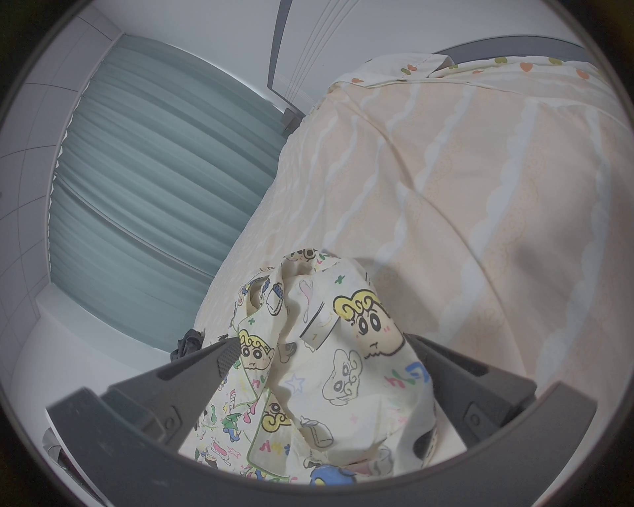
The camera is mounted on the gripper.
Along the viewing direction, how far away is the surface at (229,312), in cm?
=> 45.7 cm or so.
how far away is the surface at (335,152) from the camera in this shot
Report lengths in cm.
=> Approximately 25.4 cm.
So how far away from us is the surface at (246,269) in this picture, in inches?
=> The surface at (246,269) sits about 20.3 in away.
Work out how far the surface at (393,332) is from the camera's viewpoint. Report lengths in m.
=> 0.074 m from the camera.
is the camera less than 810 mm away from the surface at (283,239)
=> yes
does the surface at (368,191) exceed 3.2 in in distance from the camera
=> yes
